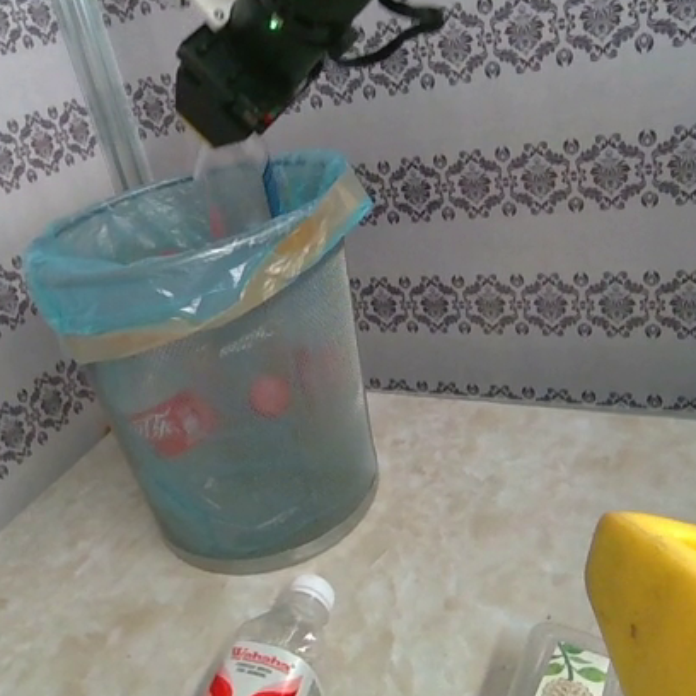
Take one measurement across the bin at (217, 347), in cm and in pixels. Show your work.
Physical size ≈ 36.1 cm
Opposite edges: (185, 179), (267, 568)
Size in pixels = √((267 - 185)² + (568 - 179)²) = 398 px
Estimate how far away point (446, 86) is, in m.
0.626
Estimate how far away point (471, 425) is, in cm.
64.9
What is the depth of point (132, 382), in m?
0.480
